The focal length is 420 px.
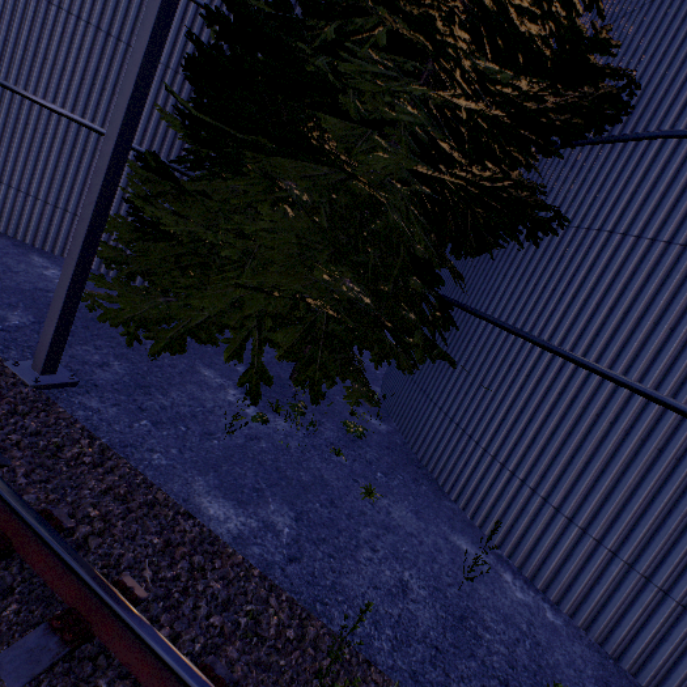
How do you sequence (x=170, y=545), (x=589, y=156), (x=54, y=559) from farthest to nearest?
(x=589, y=156) → (x=170, y=545) → (x=54, y=559)

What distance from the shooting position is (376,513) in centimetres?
520

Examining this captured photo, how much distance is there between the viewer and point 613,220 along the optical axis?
5649 mm

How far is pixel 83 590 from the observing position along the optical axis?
2.51 metres

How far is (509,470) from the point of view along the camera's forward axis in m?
5.88

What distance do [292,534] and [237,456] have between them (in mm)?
1307

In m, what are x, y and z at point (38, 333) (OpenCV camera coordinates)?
(-4.10, -0.13, 5.82)

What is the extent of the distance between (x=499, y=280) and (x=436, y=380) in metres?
2.14

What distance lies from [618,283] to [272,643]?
5581 mm

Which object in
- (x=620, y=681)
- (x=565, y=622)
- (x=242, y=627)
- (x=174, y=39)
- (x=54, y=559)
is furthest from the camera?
(x=174, y=39)

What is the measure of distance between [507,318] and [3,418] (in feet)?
21.3

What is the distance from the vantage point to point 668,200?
515 cm

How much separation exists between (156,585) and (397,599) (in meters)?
2.24

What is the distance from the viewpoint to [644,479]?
182 inches

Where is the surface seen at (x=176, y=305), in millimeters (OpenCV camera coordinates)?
(-2550, -569, 6544)

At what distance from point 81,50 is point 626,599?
12604mm

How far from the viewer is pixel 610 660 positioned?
4.45 m

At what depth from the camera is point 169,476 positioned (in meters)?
4.21

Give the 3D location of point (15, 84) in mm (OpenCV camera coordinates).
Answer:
(-6453, -5095, 8637)

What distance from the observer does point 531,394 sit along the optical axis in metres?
5.92

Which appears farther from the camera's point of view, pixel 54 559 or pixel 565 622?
pixel 565 622

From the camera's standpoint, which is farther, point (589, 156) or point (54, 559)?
point (589, 156)

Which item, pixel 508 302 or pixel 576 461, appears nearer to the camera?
pixel 576 461
